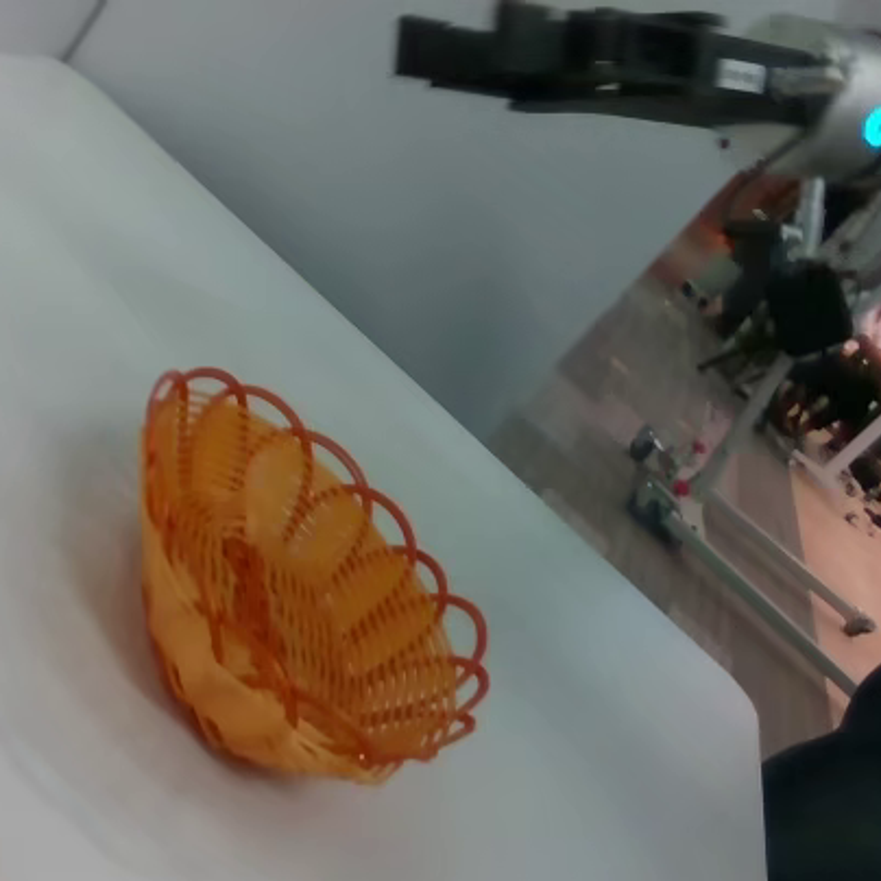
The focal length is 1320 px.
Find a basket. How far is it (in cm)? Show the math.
Position in the image: (299, 622)
Opposite edges: (146, 423), (409, 760)
Apparent span = √((409 − 146)² + (760 − 423)²) = 427 px
Actual span ≈ 12.9 cm
Depth = focal length × actual span ÷ apparent span = 1320 × 12.9 ÷ 427 = 39.9 cm
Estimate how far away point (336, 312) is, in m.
0.787
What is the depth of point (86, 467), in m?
0.458
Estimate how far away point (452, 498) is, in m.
0.684
